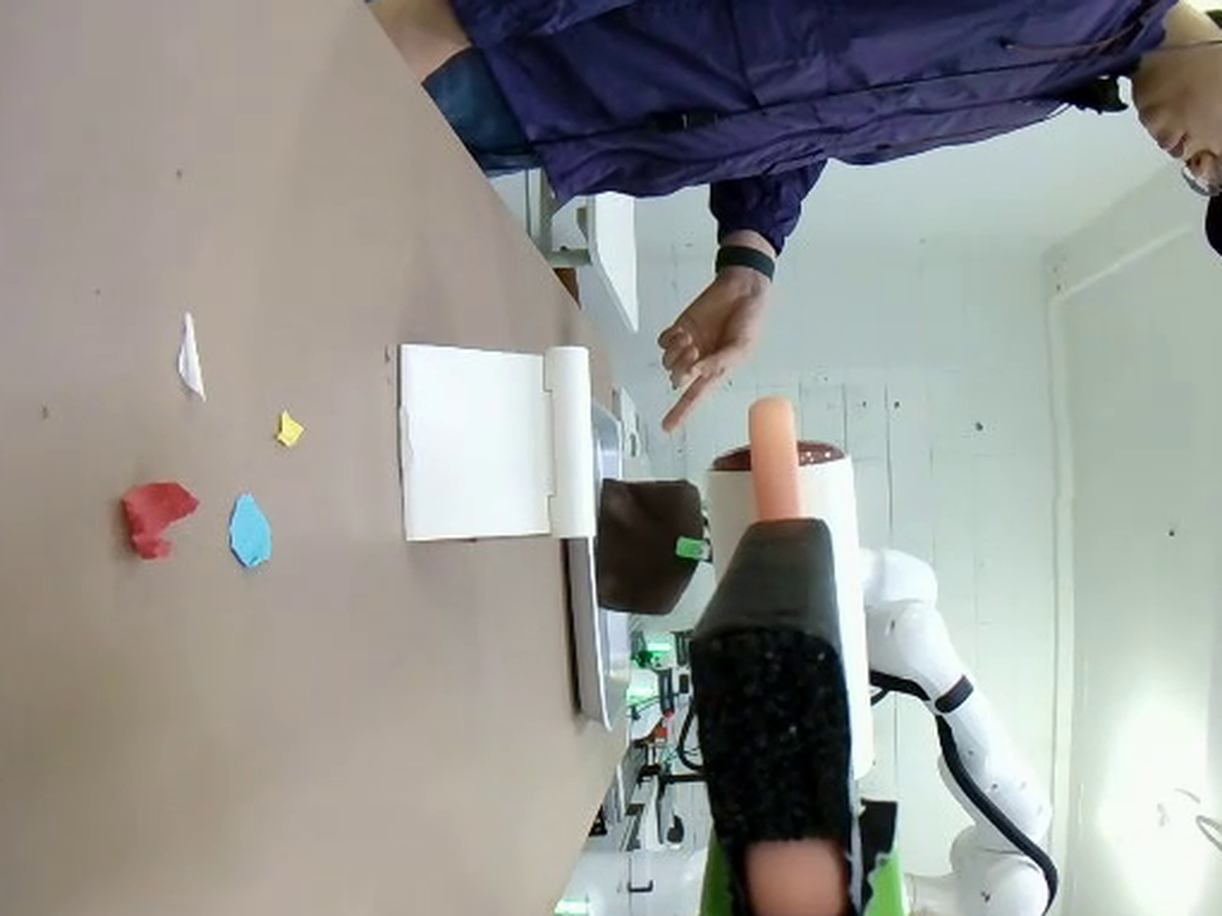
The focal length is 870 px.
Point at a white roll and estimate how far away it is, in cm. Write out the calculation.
Location: (575, 501)
Edges: (566, 347), (574, 536)
Span in the image = √((574 − 566)² + (536 − 347)²) = 189 px
Physical span ≈ 10.6 cm
Distance = focal length × physical span / span in the image = 870 × 10.6 / 189 = 48.8 cm
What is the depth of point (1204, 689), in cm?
283.7
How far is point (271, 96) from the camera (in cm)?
25.9
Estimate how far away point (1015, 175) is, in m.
3.297
